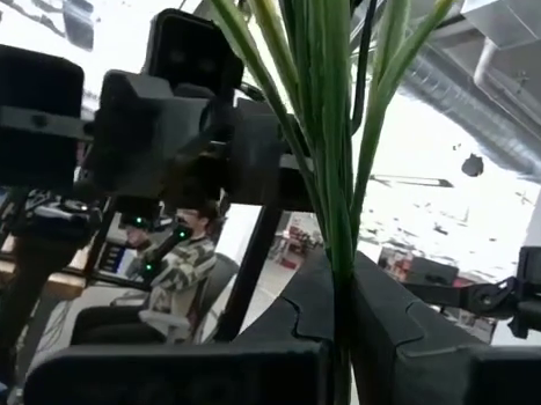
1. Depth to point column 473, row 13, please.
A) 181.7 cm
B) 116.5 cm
A)
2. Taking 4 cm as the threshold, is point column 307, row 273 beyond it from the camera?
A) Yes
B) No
A)
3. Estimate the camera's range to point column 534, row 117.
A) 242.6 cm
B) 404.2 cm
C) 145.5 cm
A)
